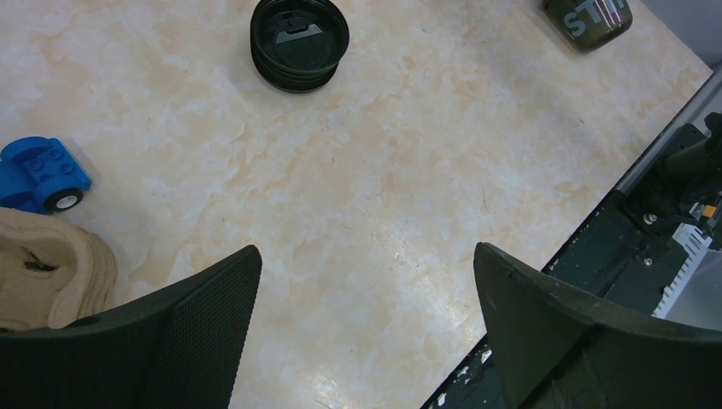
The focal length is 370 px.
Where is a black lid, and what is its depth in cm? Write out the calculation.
Location: (299, 27)
Endpoints: (250, 46), (346, 46)
Apparent size = 346 − 250 = 96 px
Physical size ≈ 9.1 cm
Depth = focal length × physical size / apparent size = 370 × 9.1 / 96 = 35.1 cm
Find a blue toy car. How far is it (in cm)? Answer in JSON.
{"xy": [46, 182], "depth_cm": 28.7}
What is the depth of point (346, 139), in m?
0.39
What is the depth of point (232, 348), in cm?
11.7
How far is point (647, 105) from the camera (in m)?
0.51
